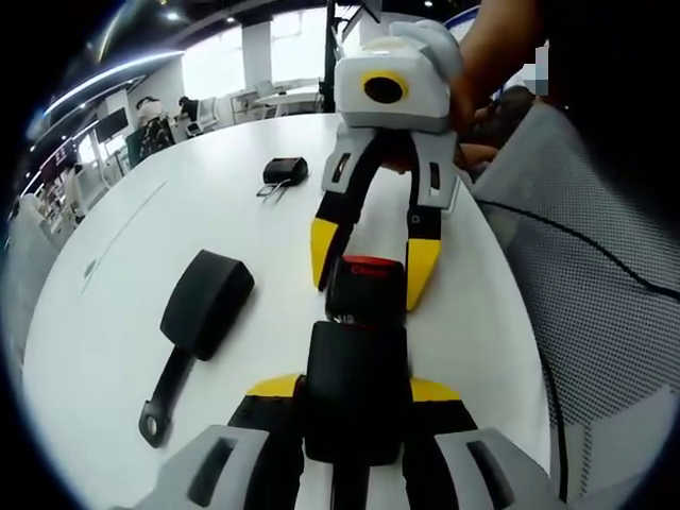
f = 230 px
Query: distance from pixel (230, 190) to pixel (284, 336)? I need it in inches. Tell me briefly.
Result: I'd say 9 inches.
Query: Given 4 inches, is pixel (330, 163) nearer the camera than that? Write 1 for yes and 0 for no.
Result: 0
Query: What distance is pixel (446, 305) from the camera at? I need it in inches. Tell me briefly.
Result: It's 6 inches away.
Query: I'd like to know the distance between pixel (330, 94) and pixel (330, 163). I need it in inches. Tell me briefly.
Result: I get 33 inches.
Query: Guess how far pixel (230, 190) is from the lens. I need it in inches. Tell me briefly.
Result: Depth: 10 inches.
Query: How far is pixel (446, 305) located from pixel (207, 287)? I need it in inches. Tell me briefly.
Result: My estimate is 7 inches.
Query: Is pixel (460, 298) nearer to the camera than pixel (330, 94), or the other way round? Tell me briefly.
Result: Pixel (460, 298) is closer to the camera.
